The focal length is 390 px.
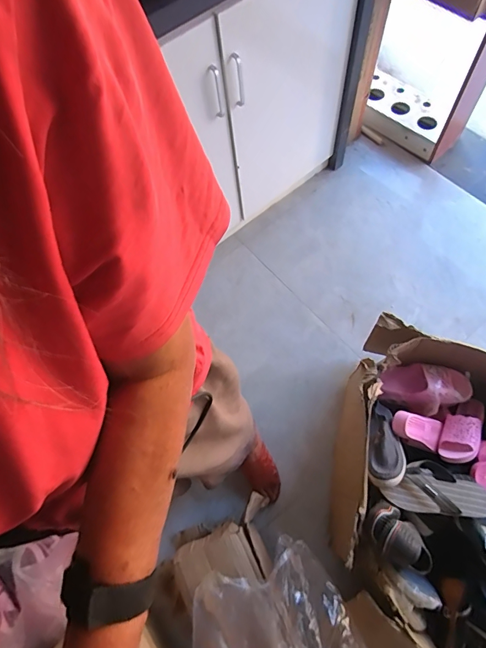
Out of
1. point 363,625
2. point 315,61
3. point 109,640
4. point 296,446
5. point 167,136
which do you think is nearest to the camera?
point 167,136

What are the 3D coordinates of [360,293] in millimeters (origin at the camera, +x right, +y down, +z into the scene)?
(417, -109, 1404)

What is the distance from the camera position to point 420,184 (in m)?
1.62

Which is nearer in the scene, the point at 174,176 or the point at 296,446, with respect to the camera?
the point at 174,176

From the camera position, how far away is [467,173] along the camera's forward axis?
1656 mm

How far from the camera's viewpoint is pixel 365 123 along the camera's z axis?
166.8 centimetres

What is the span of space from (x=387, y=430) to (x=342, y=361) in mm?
330

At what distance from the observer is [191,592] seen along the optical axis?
97.1 cm

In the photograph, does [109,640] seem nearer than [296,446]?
Yes

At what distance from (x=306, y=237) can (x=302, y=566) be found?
1069mm

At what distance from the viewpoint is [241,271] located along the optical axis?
1.43 meters

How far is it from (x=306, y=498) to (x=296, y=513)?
5.2cm

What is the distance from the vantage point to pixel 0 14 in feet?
0.36

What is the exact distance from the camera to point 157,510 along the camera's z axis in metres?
0.28

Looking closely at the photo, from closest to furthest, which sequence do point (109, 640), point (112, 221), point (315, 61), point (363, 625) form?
point (112, 221) < point (109, 640) < point (363, 625) < point (315, 61)

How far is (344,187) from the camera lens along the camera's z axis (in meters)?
1.63

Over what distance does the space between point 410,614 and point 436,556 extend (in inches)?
5.68

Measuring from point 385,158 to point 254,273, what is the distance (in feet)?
2.65

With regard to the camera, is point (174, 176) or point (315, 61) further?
point (315, 61)

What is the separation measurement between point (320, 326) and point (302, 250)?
0.31 m

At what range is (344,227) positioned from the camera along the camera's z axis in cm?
148.1

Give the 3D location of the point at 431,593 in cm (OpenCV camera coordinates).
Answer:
(44.6, 63.6, 94.7)

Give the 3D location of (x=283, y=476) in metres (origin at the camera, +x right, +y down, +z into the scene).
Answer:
(0.123, 0.468, 1.225)
